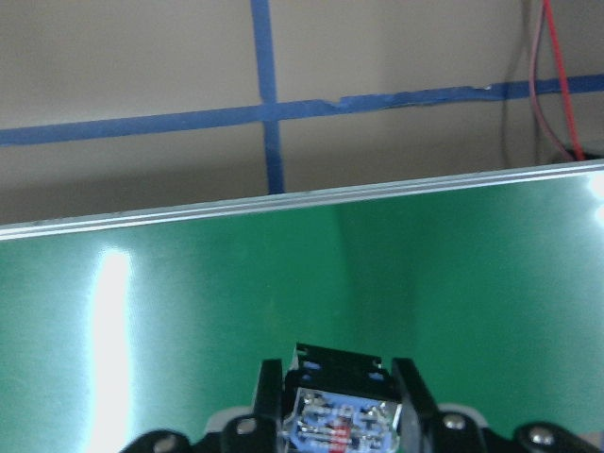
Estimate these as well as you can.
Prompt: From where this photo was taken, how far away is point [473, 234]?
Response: 21.3 cm

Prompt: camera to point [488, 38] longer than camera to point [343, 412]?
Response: yes

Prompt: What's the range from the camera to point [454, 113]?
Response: 26.5 cm

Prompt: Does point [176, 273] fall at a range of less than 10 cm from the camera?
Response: no

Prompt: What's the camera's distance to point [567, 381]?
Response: 23.8 cm

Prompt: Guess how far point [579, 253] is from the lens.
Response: 21.8 cm

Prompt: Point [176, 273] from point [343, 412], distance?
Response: 11.3 cm

